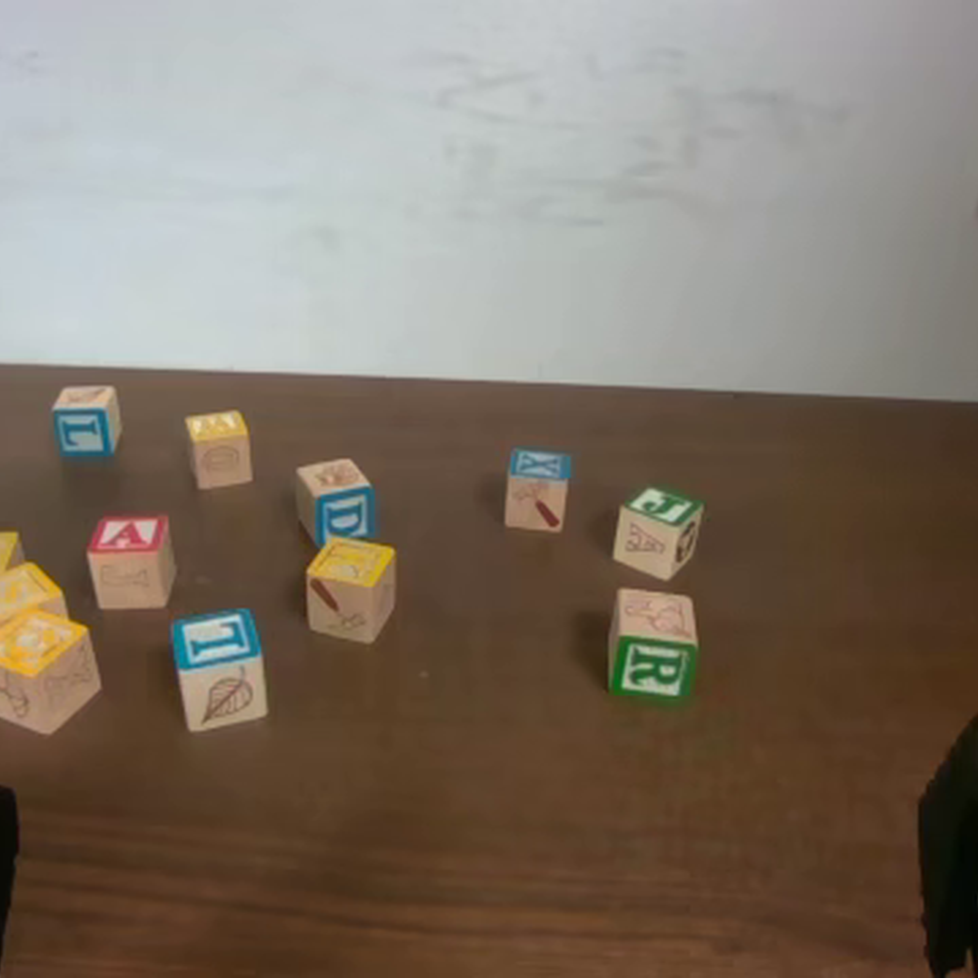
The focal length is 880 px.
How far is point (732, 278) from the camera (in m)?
0.58
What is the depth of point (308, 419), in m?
0.57
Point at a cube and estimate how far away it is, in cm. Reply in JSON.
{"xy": [33, 661], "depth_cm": 31.8}
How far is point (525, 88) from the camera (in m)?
0.53
